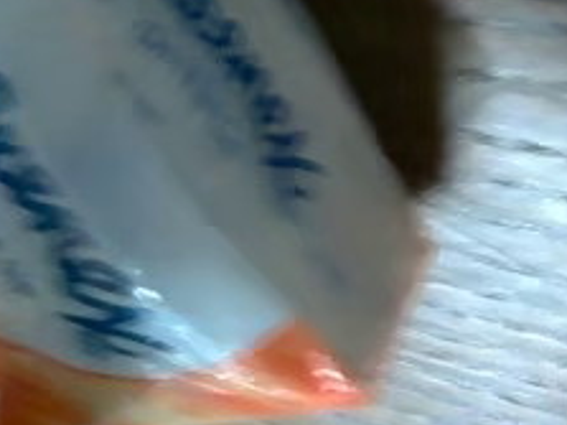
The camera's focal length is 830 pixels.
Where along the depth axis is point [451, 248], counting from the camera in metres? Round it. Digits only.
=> 0.08
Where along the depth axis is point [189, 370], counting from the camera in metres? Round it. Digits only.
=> 0.06
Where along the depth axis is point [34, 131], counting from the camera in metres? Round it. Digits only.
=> 0.05
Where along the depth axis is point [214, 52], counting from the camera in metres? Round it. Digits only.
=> 0.06
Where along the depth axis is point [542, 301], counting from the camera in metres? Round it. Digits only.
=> 0.08
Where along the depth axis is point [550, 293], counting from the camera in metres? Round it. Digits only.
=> 0.08
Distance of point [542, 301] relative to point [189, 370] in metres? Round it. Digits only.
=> 0.04
